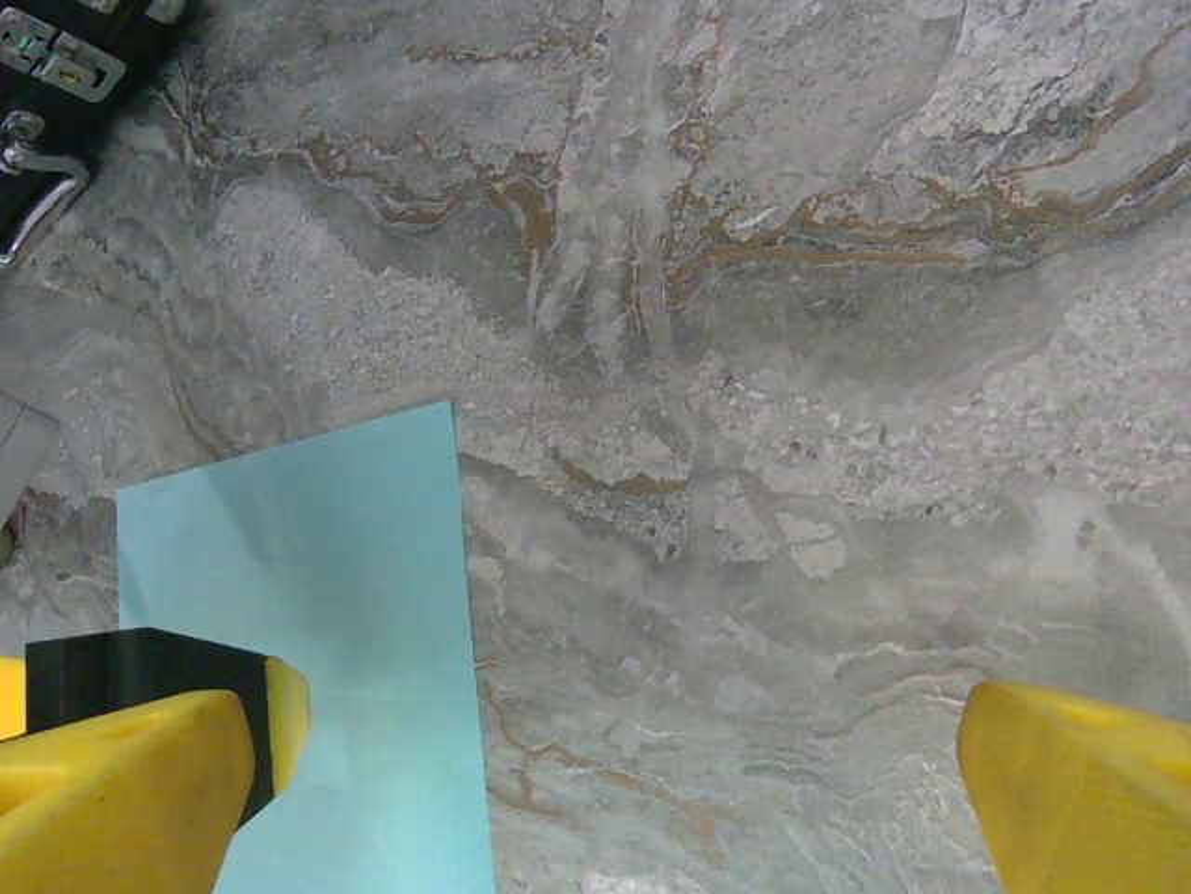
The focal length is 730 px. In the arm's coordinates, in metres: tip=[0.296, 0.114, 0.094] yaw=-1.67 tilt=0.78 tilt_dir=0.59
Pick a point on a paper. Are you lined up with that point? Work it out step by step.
Paper: pixel (311, 554)
Going straight down, the gripper lands at: (795, 645)
Gap right in the image ≈ -0.163 m
Gap up in the image ≈ 0.021 m
Image right, in the arm's axes = (cos(yaw), sin(yaw)) = (cos(-1.67), sin(-1.67)) = (-0.099, -0.995)
Image up, in the arm's axes = (-sin(yaw), cos(yaw)) = (0.995, -0.099)
Move = gap right · image right + gap up · image up = -0.163 · (-0.099, -0.995) + 0.021 · (0.995, -0.099) = (0.037, 0.160) m
New position = tip + move = (0.296, 0.114) + (0.037, 0.160) = (0.333, 0.274) m
Length of the move = √(0.037² + 0.160²) = 0.164 m
Lined up (within 0.02 m)? 0.164 ≥ 0.02, so no
